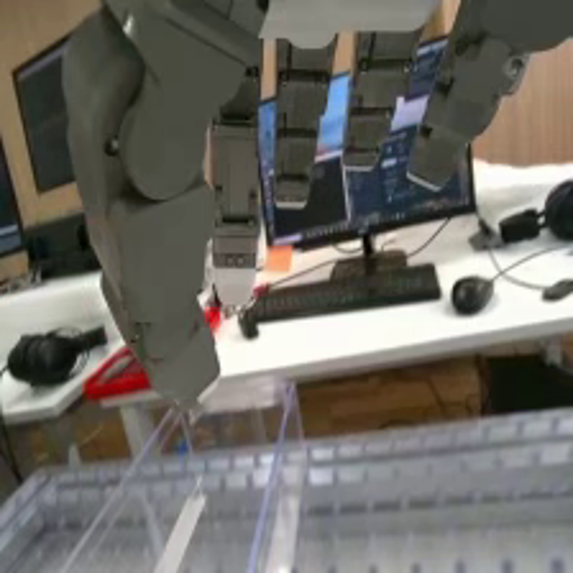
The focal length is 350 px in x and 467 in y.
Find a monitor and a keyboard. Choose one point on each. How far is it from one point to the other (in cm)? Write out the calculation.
Monitor: pixel (344, 203), depth: about 92.6 cm
Keyboard: pixel (402, 285), depth: about 76.3 cm
Gap in the image plane: about 19.3 cm
Depth gap = 92.6 - 76.3 = 16.3 cm
Distance = sqrt(gap in the image plane^2 + depth gap^2) = sqrt(19.3^2 + 16.3^2) = 25.3 cm
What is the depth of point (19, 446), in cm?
74.0
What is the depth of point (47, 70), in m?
1.154
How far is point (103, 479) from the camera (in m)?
0.342
